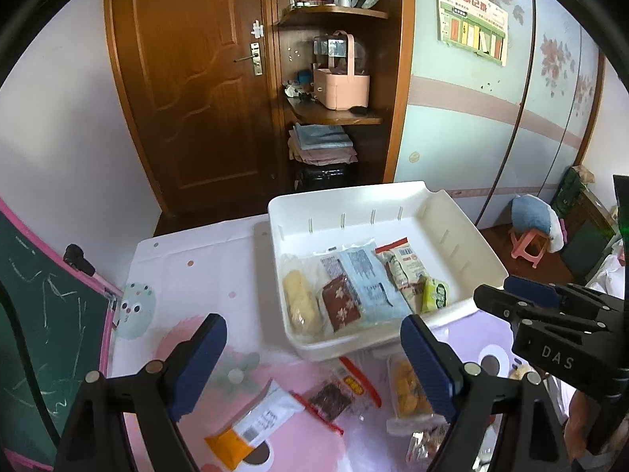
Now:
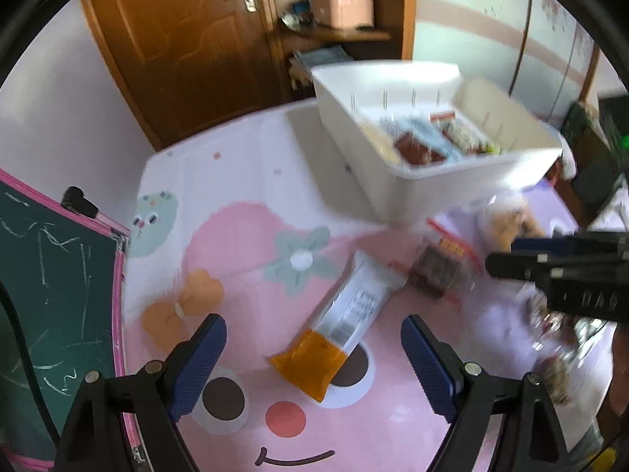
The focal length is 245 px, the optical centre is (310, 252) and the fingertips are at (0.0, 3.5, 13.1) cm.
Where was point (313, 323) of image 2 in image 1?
[233, 423]
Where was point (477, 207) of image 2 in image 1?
[391, 349]
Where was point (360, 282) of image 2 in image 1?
[268, 405]
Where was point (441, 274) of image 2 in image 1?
[331, 409]
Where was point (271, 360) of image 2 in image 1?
[205, 439]
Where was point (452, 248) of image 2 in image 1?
[354, 385]
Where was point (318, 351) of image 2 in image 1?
[233, 441]
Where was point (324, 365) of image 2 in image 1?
[235, 450]
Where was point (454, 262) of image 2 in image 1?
[349, 399]
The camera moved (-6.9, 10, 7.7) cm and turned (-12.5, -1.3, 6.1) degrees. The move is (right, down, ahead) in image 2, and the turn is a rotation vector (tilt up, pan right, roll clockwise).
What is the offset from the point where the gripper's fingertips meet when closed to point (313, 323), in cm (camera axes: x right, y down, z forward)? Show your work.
Match in image 1: (233, 423)
Lens distortion: too large to triangulate
Estimated depth ≈ 20.7 cm
Right of the camera ≈ 0.2 cm
Down from the camera ≈ 6.2 cm
Offset = (right, down, depth) - fingertips = (0.2, 6.2, 20.7) - (0.0, 3.5, 13.1) = (0.2, 2.7, 7.6) cm
Between the fingers? no
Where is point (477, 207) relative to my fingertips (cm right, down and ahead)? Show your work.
Match in image 1: (391, 349)
Lens distortion: too large to triangulate
Estimated depth ≈ 22.8 cm
Right of the camera ≈ 19.0 cm
Down from the camera ≈ -5.2 cm
Offset = (right, down, depth) - fingertips = (19.0, -5.2, 22.8) - (0.0, 3.5, 13.1) = (19.0, -8.7, 9.7) cm
Between the fingers? no
